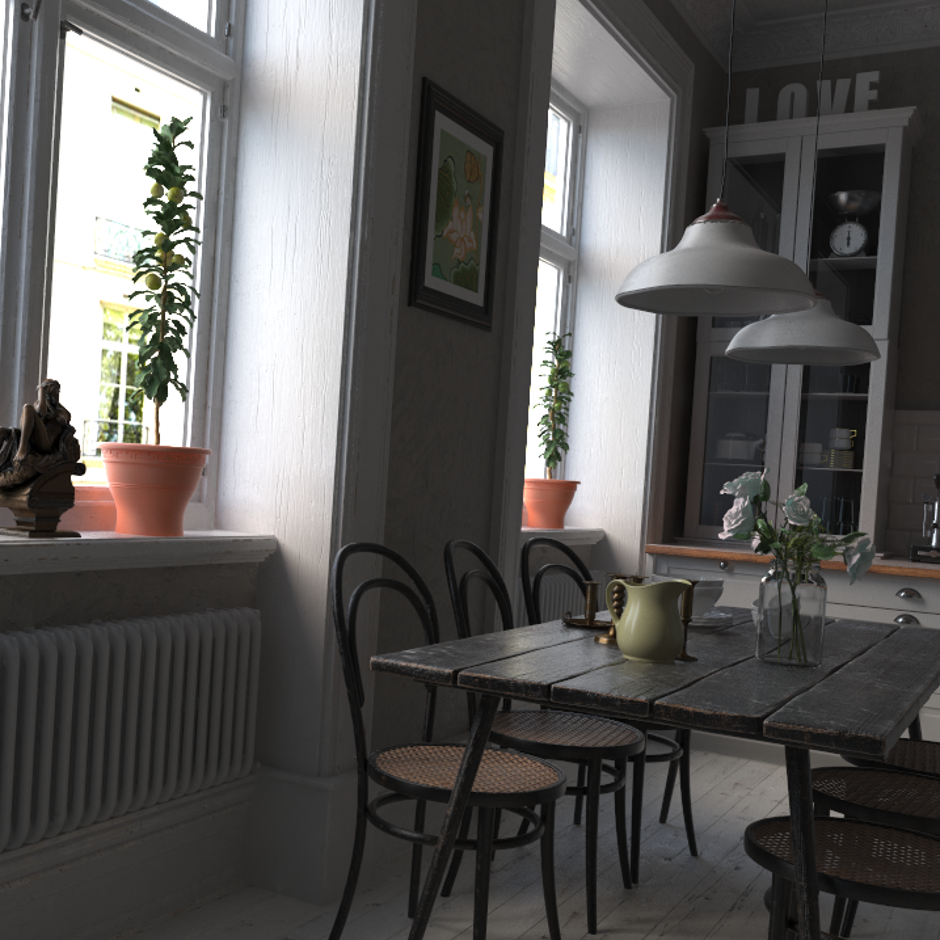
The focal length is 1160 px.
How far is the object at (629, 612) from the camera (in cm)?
254.9
